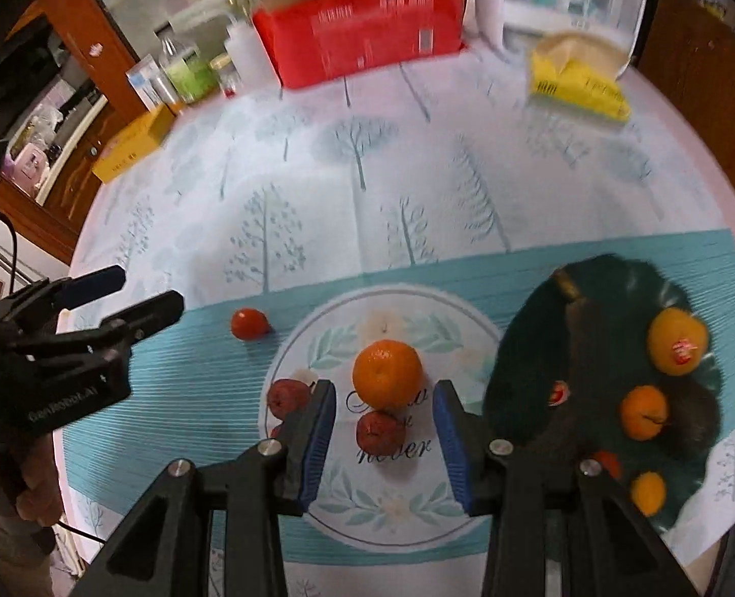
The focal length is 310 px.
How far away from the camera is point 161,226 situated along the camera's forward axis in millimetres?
322

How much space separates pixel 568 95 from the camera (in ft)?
0.81

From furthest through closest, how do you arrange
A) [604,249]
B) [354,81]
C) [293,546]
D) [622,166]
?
1. [354,81]
2. [622,166]
3. [604,249]
4. [293,546]

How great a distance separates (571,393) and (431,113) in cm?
31.3

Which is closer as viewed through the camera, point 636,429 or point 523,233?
point 636,429

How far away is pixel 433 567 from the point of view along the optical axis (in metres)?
0.15

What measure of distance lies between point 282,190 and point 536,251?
0.25 metres

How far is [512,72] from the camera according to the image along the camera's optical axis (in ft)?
1.05

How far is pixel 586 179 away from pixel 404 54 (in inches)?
11.89

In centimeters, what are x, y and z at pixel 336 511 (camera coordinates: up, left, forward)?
(-15.2, 2.5, 18.3)

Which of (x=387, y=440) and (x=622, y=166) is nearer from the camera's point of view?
(x=387, y=440)

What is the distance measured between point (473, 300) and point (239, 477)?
0.648 feet

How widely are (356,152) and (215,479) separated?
1.009 ft

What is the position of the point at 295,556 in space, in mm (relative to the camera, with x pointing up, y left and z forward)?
(-197, 59, 173)

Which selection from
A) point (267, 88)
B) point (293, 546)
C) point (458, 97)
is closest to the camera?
point (293, 546)

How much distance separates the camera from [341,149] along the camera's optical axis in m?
0.30

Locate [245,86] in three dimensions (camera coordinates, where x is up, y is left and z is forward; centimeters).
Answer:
(36.2, 21.3, 41.1)

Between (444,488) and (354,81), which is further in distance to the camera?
(354,81)

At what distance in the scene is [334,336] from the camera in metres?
0.23

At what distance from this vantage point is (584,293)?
0.18 m

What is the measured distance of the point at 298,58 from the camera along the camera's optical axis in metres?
0.31

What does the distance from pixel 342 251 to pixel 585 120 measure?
1.117 feet

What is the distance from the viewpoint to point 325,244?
262mm
